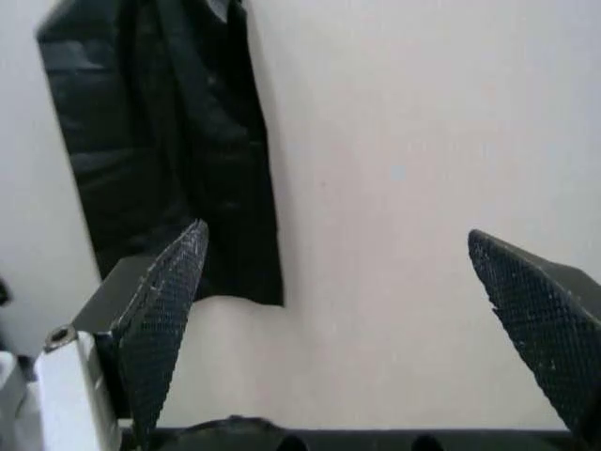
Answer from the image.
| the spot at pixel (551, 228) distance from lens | 45.0 cm |
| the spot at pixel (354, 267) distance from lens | 52.2 cm |
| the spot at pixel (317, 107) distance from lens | 45.9 cm |
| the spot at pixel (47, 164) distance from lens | 56.1 cm |
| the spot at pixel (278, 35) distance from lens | 43.9 cm |
